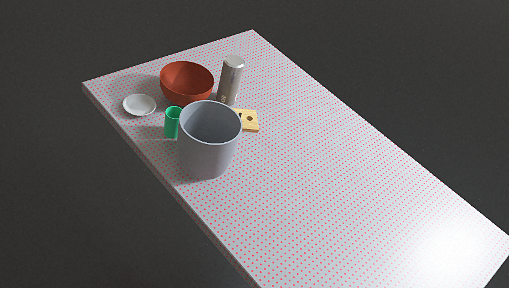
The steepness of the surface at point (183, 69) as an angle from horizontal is 75 degrees.
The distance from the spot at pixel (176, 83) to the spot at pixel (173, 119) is 205 mm.
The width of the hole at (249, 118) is 18 mm.
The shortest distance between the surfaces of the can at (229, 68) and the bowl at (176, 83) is 14 mm.
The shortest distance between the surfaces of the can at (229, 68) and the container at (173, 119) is 147 mm.
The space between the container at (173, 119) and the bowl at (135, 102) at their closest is 49 mm.
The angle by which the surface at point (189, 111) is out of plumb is 0 degrees.
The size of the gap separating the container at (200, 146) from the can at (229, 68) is 133 mm.
